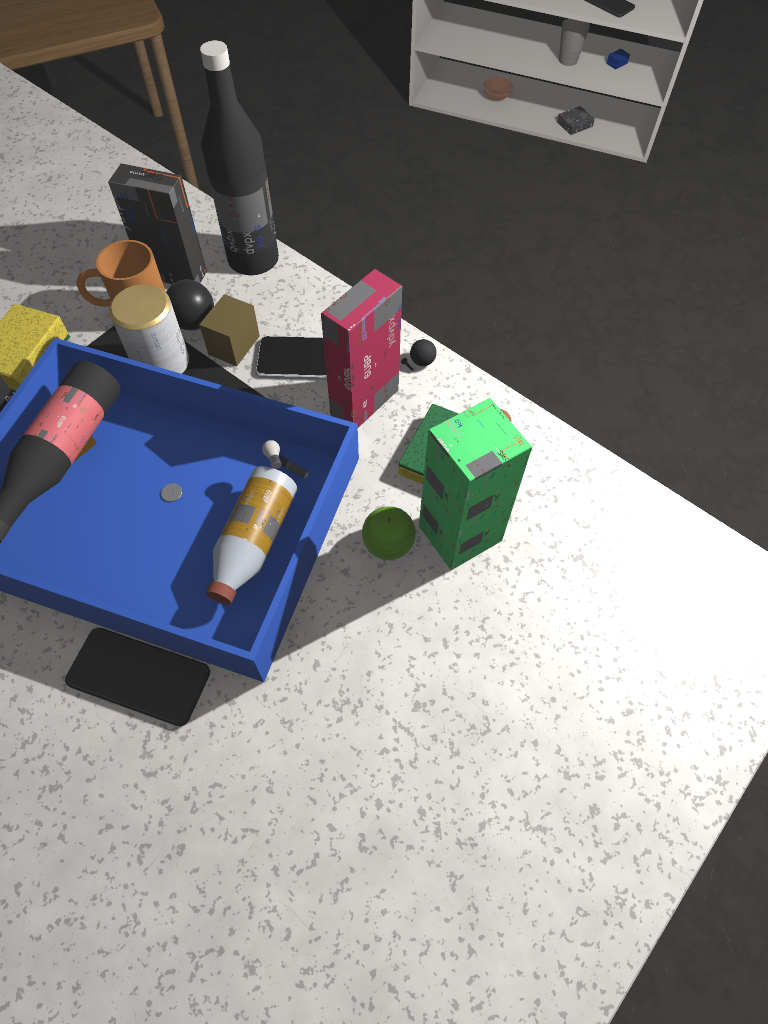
Where along the depth axis is the coin near (171, 492), counting from the camera? Tell me briefly. Answer: Roughly 902 millimeters from the viewpoint.
Looking at this photo, what's the depth of the phone near (138, 676)? Tell me briefly. Answer: 791 millimeters from the camera.
Camera-to-box near (471, 481) range? Tell me briefly. Answer: About 689 millimeters.
Which one is more in the foreground, the sponge near (25, 341) or the spot at (665, 383)? Tell me briefly. Answer: The sponge near (25, 341).
Measure how far the coin near (171, 492) and the box near (471, 481) are from each other. Answer in a sentence. Answer: I'd say 400 millimeters.
